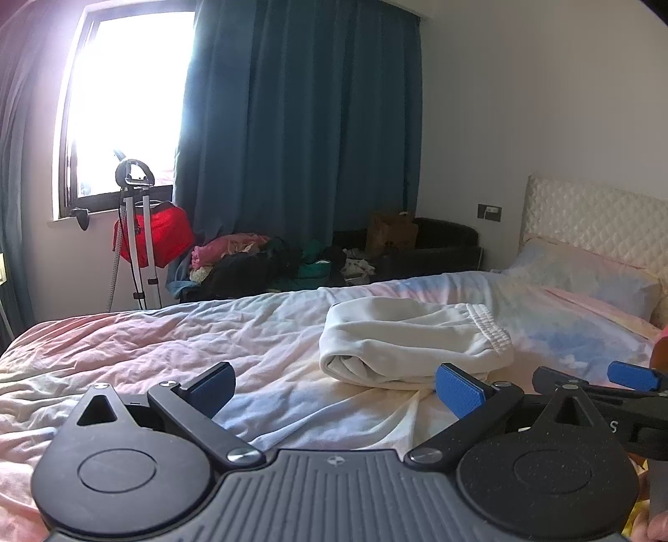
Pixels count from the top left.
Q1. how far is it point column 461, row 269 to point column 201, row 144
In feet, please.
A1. 5.1

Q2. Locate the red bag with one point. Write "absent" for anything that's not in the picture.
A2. column 163, row 238

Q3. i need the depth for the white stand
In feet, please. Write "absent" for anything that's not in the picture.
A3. 3.3

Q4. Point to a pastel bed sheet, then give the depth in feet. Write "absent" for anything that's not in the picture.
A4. column 209, row 334, 2.1 ft

